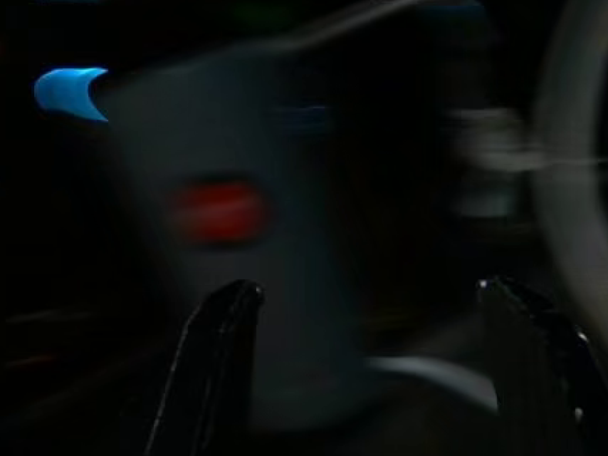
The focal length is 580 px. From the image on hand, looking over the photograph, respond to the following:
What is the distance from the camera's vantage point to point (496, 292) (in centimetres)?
9.6

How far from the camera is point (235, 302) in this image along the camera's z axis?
0.094 meters

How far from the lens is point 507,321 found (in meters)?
0.092

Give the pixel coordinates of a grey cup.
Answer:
(227, 235)

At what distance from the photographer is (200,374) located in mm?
74

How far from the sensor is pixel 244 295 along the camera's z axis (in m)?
0.098

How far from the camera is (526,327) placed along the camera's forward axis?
0.276 feet
